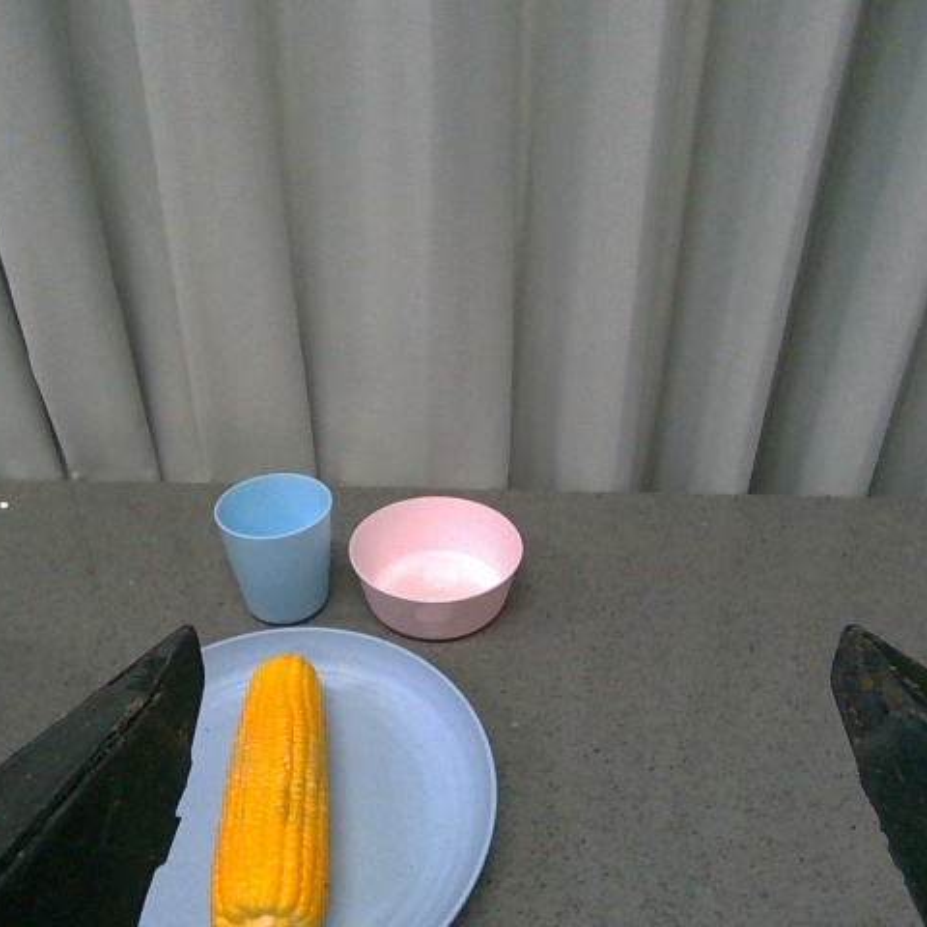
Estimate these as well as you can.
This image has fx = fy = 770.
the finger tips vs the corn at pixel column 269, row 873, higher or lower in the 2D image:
higher
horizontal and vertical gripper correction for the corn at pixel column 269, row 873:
left: 8 centimeters, down: 23 centimeters
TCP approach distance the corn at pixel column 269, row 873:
12 centimeters
